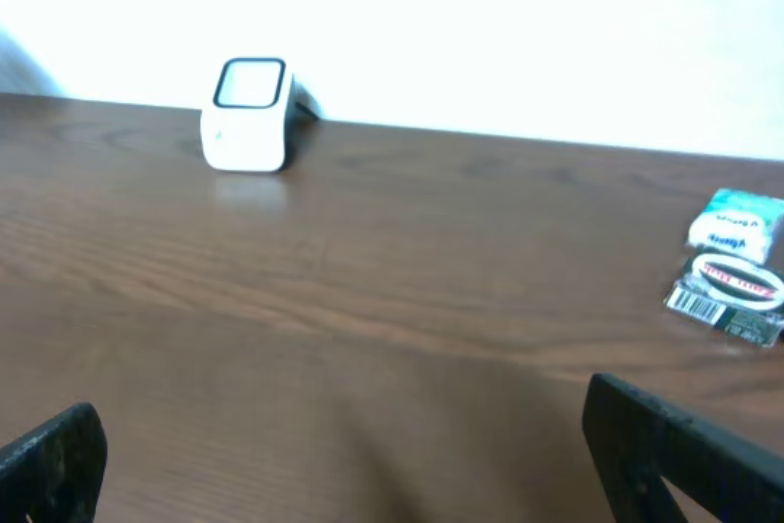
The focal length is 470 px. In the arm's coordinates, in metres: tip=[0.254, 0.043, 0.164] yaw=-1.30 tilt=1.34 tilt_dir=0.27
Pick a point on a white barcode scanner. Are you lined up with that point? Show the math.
White barcode scanner: pixel (247, 115)
Going straight down, the gripper lands: below the picture
Offset right in the picture ≈ -0.085 m
Offset up in the picture ≈ 0.403 m
Picture right, in the arm's axes = (cos(yaw), sin(yaw)) = (cos(-1.30), sin(-1.30)) = (0.267, -0.964)
Picture up, in the arm's axes = (-sin(yaw), cos(yaw)) = (0.964, 0.267)
Move = offset right * picture right + offset up * picture up = -0.085 * (0.267, -0.964) + 0.403 * (0.964, 0.267) = (0.366, 0.190) m
New position = tip + move = (0.254, 0.043) + (0.366, 0.190) = (0.620, 0.233) m
Distance to move = sqrt(0.366^2 + 0.190^2) = 0.412 m
Lined up (within 0.02 m)? 0.412 >= 0.02, so no
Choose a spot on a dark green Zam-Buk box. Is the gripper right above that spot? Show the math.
Dark green Zam-Buk box: pixel (731, 292)
Going straight down, the gripper lands: below the picture
Offset right in the picture ≈ 0.283 m
Offset up in the picture ≈ 0.196 m
Picture right, in the arm's axes = (cos(yaw), sin(yaw)) = (cos(-1.30), sin(-1.30)) = (0.267, -0.964)
Picture up, in the arm's axes = (-sin(yaw), cos(yaw)) = (0.964, 0.267)
Move = offset right * picture right + offset up * picture up = 0.283 * (0.267, -0.964) + 0.196 * (0.964, 0.267) = (0.265, -0.220) m
New position = tip + move = (0.254, 0.043) + (0.265, -0.220) = (0.519, -0.177) m
Distance to move = sqrt(0.265^2 + (-0.220)^2) = 0.344 m
Lined up (within 0.02 m)? 0.344 >= 0.02, so no
